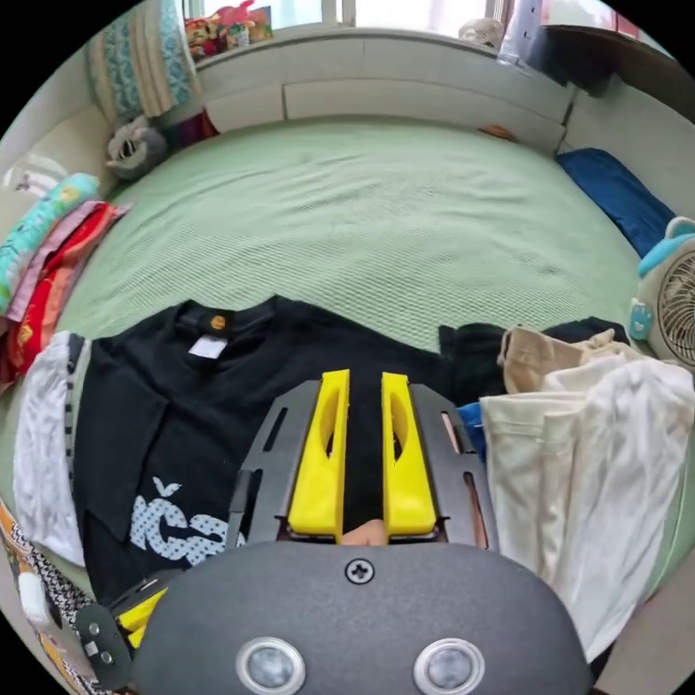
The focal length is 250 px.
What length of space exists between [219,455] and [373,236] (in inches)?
13.25

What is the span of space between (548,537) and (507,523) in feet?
0.080

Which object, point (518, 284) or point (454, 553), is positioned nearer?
point (454, 553)

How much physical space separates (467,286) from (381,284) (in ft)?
0.363

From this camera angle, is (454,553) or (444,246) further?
(444,246)

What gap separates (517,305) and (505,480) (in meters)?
0.254

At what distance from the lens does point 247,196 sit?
0.452 m

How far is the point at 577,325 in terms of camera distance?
0.250 metres

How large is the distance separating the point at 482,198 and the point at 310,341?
0.454 meters

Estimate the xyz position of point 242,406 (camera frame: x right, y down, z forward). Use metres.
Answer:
(-0.108, 0.057, 0.235)

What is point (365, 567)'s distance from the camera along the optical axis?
0.040 m

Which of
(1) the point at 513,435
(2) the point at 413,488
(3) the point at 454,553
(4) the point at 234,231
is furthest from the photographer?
(4) the point at 234,231

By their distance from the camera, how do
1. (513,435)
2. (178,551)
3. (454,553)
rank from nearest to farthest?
1. (454,553)
2. (513,435)
3. (178,551)

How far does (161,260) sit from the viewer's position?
37.1 centimetres

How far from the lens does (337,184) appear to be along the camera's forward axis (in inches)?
17.76

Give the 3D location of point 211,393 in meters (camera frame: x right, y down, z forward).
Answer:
(-0.148, 0.045, 0.243)

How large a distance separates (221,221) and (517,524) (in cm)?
56.0

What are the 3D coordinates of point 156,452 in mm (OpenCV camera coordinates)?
(-221, 109, 217)

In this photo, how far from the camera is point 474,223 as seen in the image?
1.192 feet

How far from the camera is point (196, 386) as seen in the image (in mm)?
248

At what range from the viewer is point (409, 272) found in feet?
0.993

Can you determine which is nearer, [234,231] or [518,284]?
[518,284]

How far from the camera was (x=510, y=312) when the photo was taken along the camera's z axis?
26.6cm
